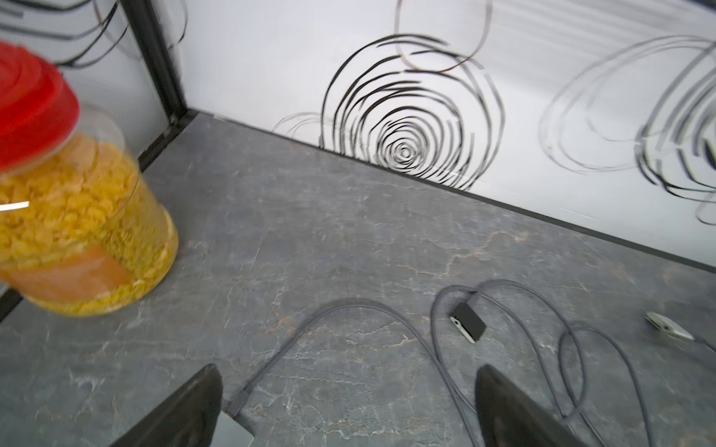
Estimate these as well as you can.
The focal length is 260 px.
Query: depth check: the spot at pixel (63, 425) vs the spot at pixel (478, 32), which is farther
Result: the spot at pixel (478, 32)
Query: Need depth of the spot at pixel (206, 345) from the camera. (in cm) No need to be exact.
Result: approximately 28 cm
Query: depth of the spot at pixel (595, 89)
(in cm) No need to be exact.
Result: approximately 38 cm
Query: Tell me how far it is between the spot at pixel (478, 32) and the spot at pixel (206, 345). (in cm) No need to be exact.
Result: approximately 49 cm
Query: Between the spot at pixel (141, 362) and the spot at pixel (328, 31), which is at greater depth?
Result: the spot at pixel (328, 31)
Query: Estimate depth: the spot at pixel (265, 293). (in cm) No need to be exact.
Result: approximately 32 cm
